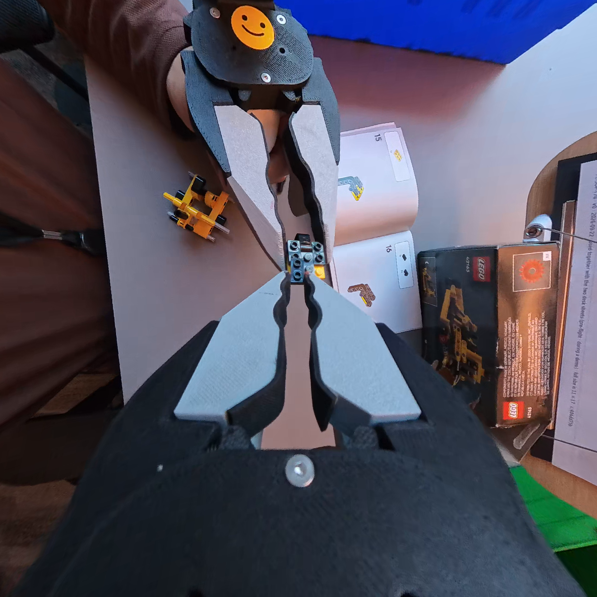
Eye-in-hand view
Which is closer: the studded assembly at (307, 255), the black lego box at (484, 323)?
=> It's the studded assembly.
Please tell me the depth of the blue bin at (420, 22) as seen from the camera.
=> Maybe 23.0 cm.
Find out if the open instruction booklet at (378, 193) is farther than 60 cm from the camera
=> Nope.
